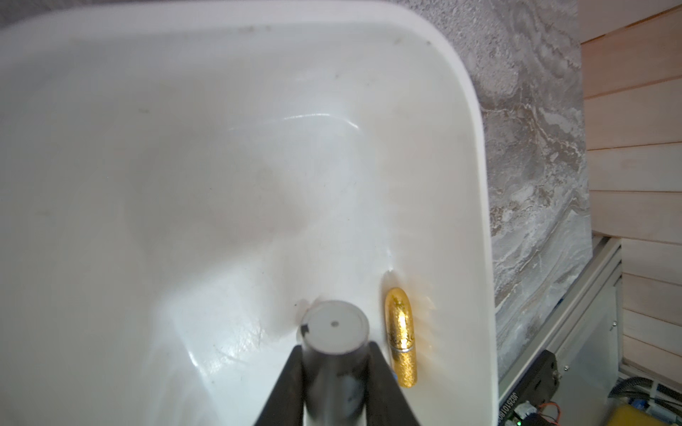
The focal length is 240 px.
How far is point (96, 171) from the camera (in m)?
0.09
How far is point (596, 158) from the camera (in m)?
0.35
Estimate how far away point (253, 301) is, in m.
0.13
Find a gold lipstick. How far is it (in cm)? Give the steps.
Pixel: (396, 305)
Edges: (387, 339), (414, 336)
Span in the image = sqrt((414 - 387)^2 + (339 - 336)^2) = 27 px
Real span: about 1.9 cm
Distance = focal length * real span / span in the image = 240 * 1.9 / 27 = 16.9 cm
